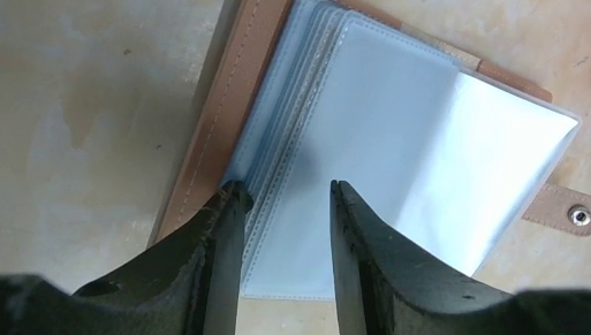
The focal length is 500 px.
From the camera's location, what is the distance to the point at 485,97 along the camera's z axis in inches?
7.16

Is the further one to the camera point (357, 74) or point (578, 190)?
point (578, 190)

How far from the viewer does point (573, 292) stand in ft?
0.11

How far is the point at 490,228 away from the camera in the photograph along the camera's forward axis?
0.21m

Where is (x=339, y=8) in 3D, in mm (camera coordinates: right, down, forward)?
(13, -46, 140)

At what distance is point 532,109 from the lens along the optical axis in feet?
0.63

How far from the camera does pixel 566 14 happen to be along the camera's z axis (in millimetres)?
215

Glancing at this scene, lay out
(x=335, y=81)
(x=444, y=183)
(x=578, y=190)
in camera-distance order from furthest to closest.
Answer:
(x=578, y=190)
(x=444, y=183)
(x=335, y=81)

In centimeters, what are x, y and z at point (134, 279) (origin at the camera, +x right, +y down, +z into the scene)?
(-2.5, 1.7, 7.8)

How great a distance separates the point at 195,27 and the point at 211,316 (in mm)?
80

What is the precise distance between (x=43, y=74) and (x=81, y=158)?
0.02 metres

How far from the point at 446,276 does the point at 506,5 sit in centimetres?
15.0

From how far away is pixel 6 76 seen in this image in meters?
0.11

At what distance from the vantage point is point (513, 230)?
0.26 meters

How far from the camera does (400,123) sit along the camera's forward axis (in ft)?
0.54

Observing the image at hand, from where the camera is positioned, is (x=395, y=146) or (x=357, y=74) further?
(x=395, y=146)

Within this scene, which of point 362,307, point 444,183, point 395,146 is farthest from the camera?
point 444,183

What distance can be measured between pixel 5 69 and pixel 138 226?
0.06 m

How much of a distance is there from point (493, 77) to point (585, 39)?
63 mm

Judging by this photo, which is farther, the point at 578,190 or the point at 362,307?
the point at 578,190

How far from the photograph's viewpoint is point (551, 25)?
21.3 cm

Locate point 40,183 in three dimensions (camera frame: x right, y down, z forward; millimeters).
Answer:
(-66, 4, 128)
